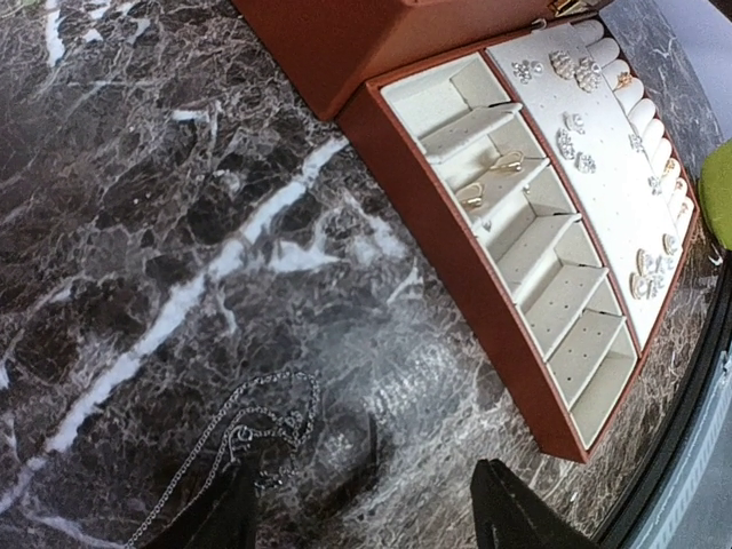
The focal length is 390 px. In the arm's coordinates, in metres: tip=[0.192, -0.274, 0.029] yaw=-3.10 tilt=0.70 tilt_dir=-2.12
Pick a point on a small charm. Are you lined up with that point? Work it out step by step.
Small charm: at (586, 162)
Going straight down, the gripper lands at: (339, 464)
Gap right in the image ≈ 0.096 m
Gap up in the image ≈ 0.103 m
Image right, in the arm's axes = (cos(yaw), sin(yaw)) = (cos(-3.10), sin(-3.10)) = (-0.999, -0.042)
Image up, in the arm's axes = (-sin(yaw), cos(yaw)) = (0.042, -0.999)
Move = gap right × image right + gap up × image up = 0.096 × (-0.999, -0.042) + 0.103 × (0.042, -0.999) = (-0.092, -0.107) m
Goal = tip + move = (0.192, -0.274) + (-0.092, -0.107) = (0.100, -0.381) m
Length of the move = √((-0.092)² + (-0.107)²) = 0.141 m
Lined up (within 0.02 m)? 0.141 ≥ 0.02, so no
